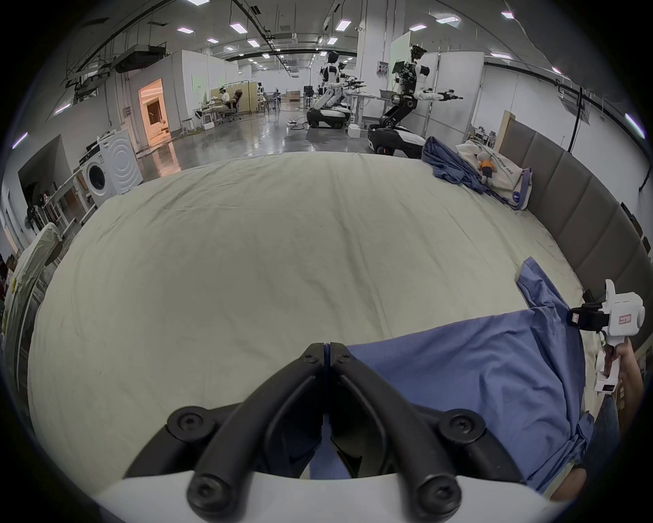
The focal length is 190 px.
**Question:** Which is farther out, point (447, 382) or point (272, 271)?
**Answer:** Point (272, 271)

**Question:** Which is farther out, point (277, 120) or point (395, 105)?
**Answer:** Point (277, 120)

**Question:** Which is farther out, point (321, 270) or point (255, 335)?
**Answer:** Point (321, 270)

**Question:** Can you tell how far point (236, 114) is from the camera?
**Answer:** 4.473 meters

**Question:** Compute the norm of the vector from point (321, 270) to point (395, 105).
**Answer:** 2.532 meters

